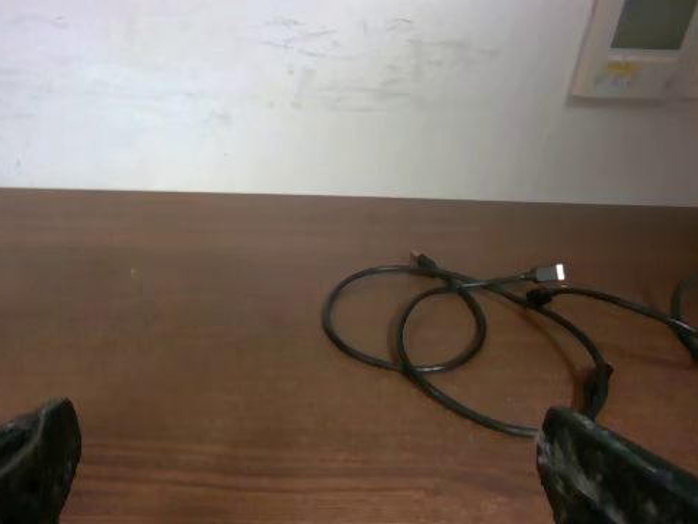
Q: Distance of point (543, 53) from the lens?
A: Around 22 in.
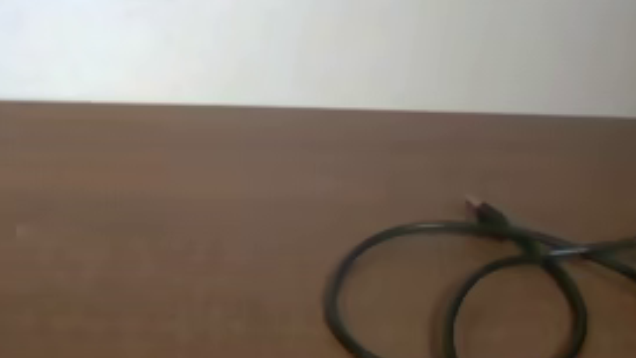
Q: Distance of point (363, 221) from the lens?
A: Around 19 in.
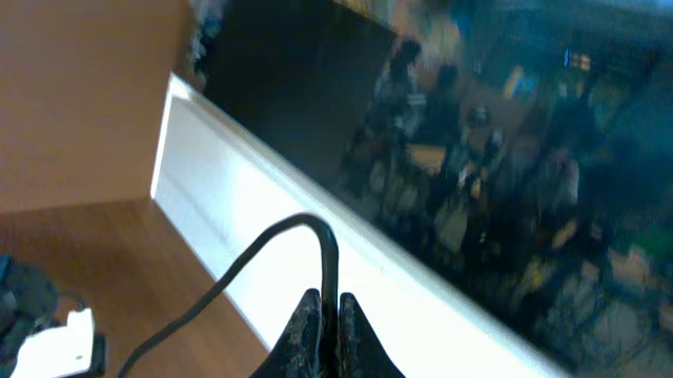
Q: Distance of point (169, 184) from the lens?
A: Around 41 in.
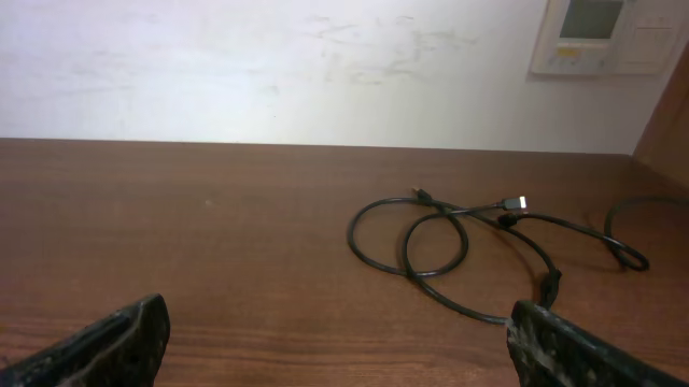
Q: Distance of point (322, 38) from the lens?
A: Around 21 in.
